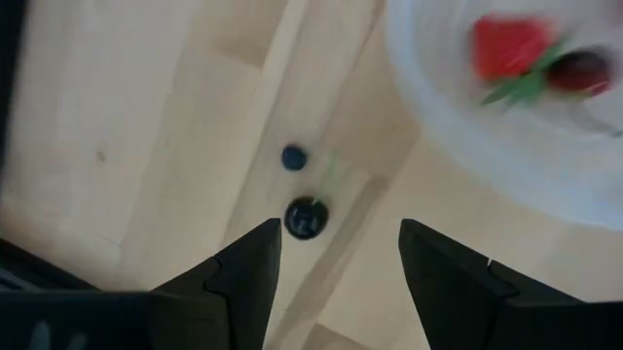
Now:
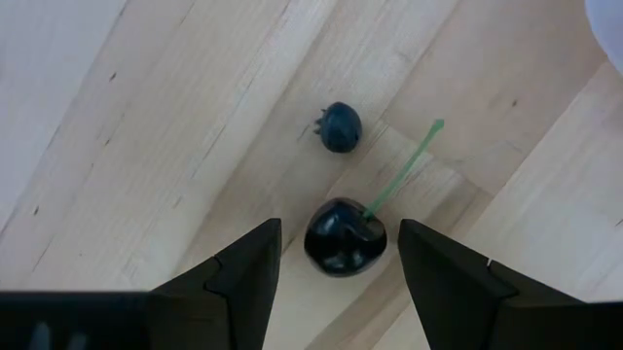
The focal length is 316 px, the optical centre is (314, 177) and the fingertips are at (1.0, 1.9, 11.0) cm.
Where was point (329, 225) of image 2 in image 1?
[295, 212]
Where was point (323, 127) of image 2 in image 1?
[284, 160]
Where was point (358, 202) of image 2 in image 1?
[310, 196]
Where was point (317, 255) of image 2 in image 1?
[291, 227]
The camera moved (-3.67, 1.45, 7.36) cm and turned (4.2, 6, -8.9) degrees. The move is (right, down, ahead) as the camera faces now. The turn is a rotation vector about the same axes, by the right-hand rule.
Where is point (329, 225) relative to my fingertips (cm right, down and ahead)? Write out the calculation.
In image 1: (295, 212)
Lens distortion: small
Without the rotation = (295, 212) rotated by (-4.2, -6, 8.9) degrees = (254, 230)
Shift in x = 254 - 329 = -75 px
Pixels from centre = 254 - 314 = -60 px
Depth = (focal length * move right - pixels from centre * move ahead) / shift = (316 * (-3.67) - (-60) * 7.36) / (-75) = (-1159.72 - (-441.6)) / (-75) = -718.12 / (-75) = 9.6 cm
Right of the camera = (x - centre x) * depth / focal length = (329 - 314) * 9.6 / 316 = 0.5 cm
Down from the camera = (y - centre y) * depth / focal length = (225 - 177) * 9.6 / 316 = 1.5 cm
From the fingertips = (right, down, depth) - fingertips = (0.5, 1.5, 9.6) - (1.0, 1.9, 11.0) = (-0.5, -0.4, -1.4) cm
Is that point where the fingertips would close? yes
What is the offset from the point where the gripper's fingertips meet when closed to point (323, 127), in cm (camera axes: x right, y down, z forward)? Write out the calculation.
In image 1: (284, 160)
Lens distortion: small
Without the rotation = (284, 160) rotated by (-4.2, -6, 8.9) degrees = (252, 176)
Shift in x = 252 - 323 = -71 px
Pixels from centre = 252 - 314 = -62 px
Depth = (focal length * move right - pixels from centre * move ahead) / shift = (316 * (-3.67) - (-62) * 7.36) / (-71) = (-1159.72 - (-456.32)) / (-71) = -703.4 / (-71) = 9.9 cm
Right of the camera = (x - centre x) * depth / focal length = (323 - 314) * 9.9 / 316 = 0.3 cm
Down from the camera = (y - centre y) * depth / focal length = (127 - 177) * 9.9 / 316 = -1.6 cm
From the fingertips = (right, down, depth) - fingertips = (0.3, -1.6, 9.9) - (1.0, 1.9, 11.0) = (-0.7, -3.5, -1.1) cm
Is that point where the fingertips would close? no
